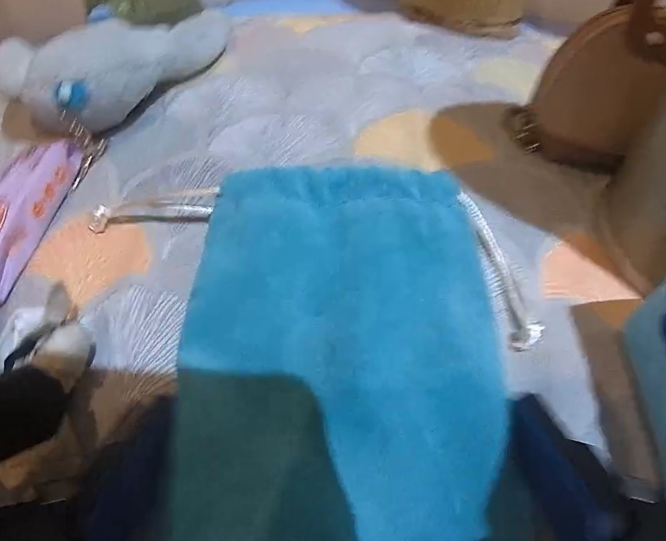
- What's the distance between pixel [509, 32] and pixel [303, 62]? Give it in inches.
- 5.8in
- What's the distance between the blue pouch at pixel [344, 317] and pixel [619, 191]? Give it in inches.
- 4.6in
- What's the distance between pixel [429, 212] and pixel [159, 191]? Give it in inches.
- 4.2in
